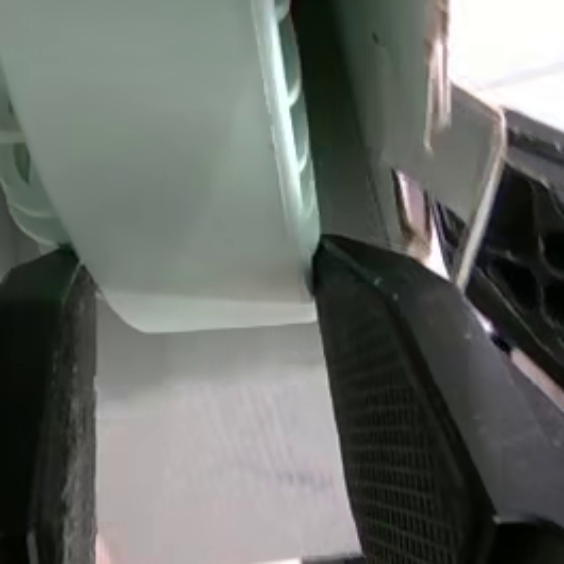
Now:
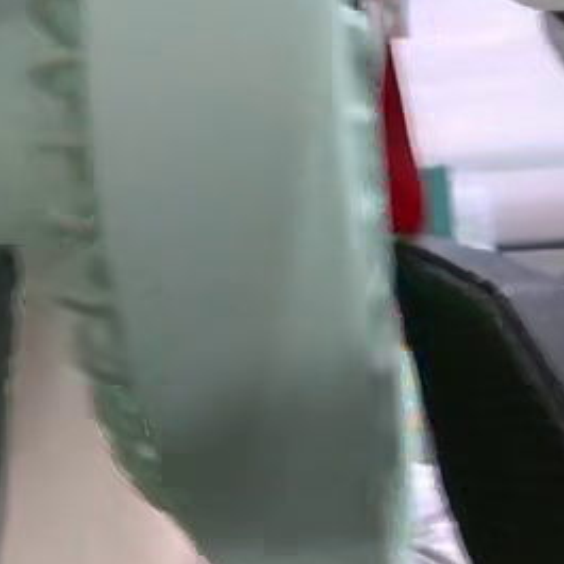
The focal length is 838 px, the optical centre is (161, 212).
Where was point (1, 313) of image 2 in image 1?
on the gripper
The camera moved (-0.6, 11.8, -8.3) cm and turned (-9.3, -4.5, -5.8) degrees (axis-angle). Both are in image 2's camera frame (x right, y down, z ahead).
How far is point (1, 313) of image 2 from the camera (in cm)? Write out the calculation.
In image 1: it moves with the camera, so can't triangulate
Depth ≈ 9.2 cm
